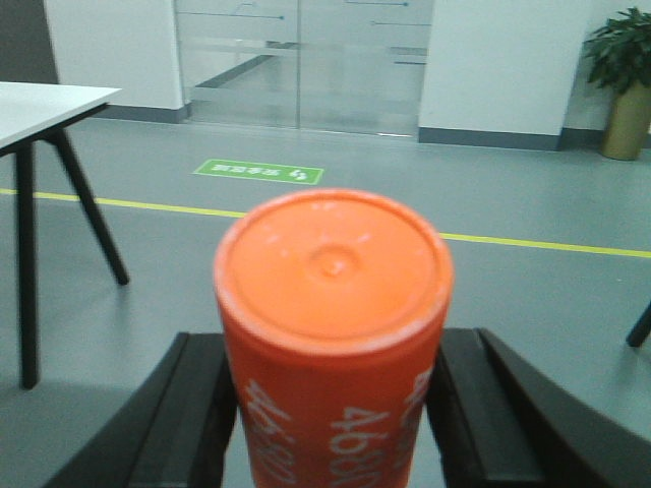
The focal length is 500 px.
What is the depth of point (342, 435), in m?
0.09
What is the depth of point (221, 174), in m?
3.05
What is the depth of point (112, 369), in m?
1.57
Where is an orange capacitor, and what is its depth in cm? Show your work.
Location: (333, 279)
Edge pixels: (226, 338), (438, 338)
Span in the image = 438 - 226 = 212 px
Actual span ≈ 3.7 cm
Distance = focal length × actual span / span in the image = 500 × 3.7 / 212 = 8.7 cm
